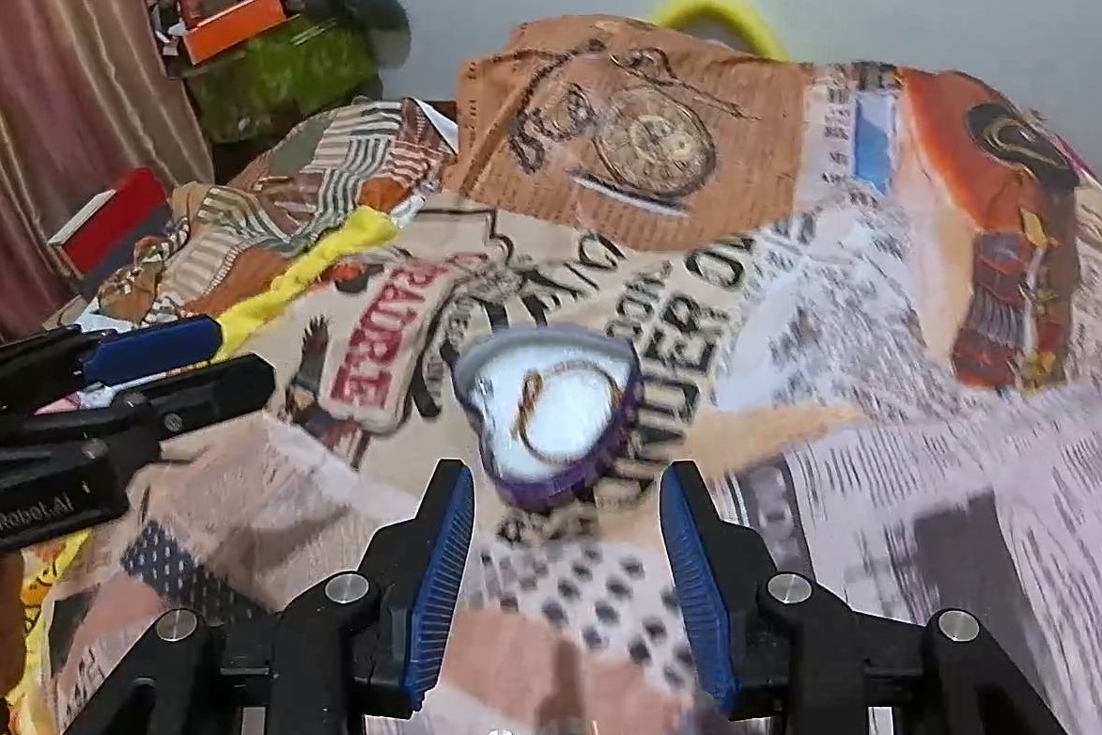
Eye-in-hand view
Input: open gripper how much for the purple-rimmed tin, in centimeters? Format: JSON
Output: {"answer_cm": 8.8}
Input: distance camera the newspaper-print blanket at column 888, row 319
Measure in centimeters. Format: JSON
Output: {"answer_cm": 34.0}
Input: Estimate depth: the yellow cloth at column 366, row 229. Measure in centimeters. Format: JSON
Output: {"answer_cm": 58.8}
